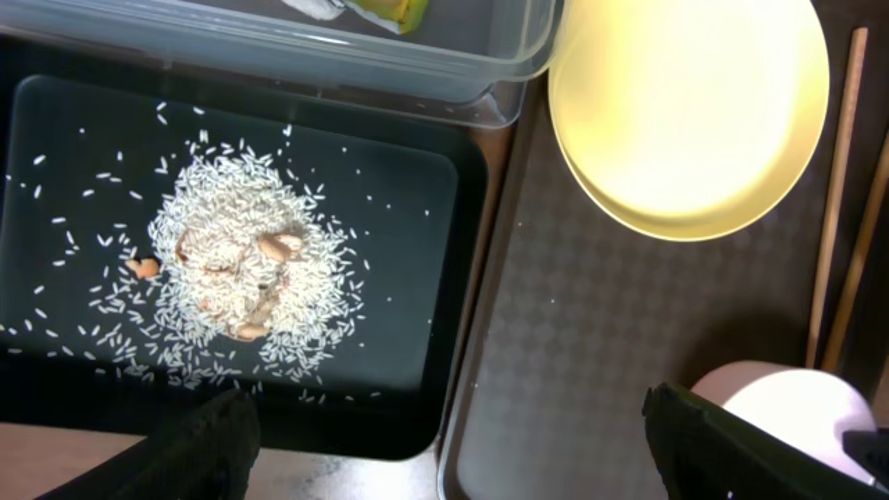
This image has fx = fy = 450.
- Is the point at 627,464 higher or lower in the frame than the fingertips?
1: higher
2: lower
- 2
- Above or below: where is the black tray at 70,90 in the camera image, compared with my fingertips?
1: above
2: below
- 1
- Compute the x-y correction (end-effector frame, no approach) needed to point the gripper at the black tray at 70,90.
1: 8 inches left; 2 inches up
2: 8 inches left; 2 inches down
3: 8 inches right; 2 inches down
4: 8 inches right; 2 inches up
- 1
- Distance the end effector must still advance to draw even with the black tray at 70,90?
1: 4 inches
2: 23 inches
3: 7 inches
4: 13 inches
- 3
